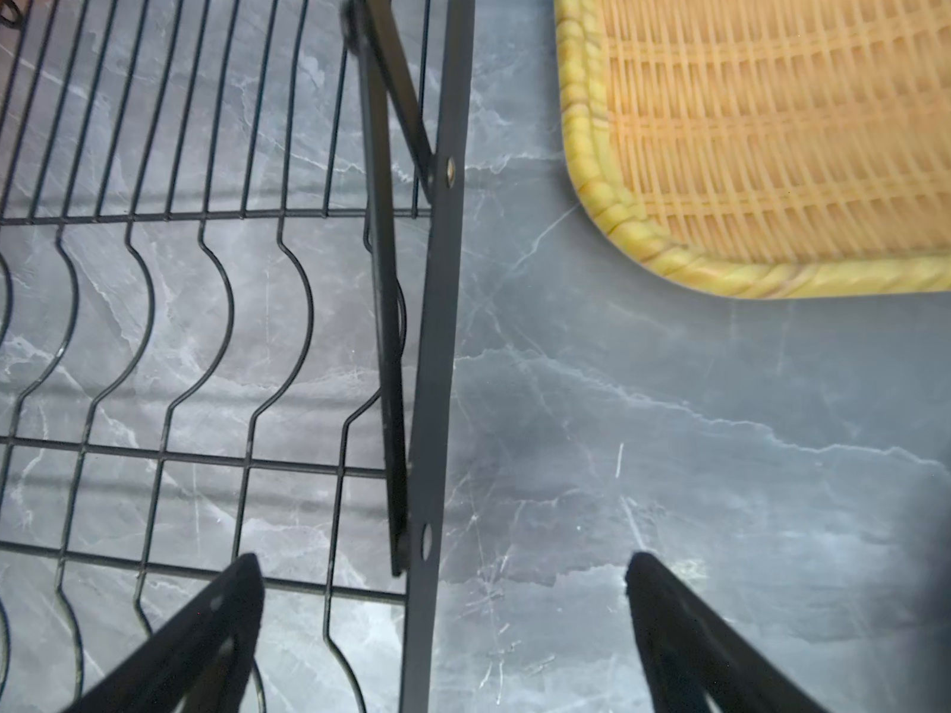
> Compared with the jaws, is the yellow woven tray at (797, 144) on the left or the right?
right
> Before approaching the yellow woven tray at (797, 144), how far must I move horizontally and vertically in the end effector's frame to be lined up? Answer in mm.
right by 131, then up by 85
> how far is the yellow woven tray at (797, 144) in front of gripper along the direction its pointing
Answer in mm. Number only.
105
